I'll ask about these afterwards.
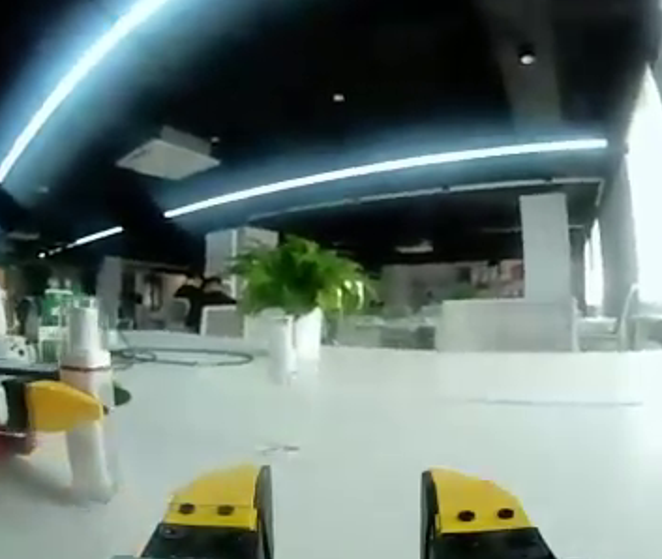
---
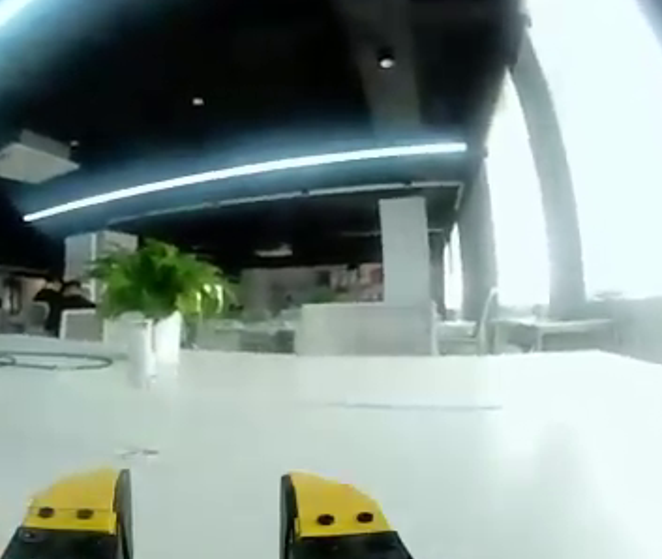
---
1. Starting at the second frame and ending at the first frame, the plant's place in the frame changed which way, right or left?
Right.
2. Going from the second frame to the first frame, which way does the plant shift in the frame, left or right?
Right.
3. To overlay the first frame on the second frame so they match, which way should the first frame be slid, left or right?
Left.
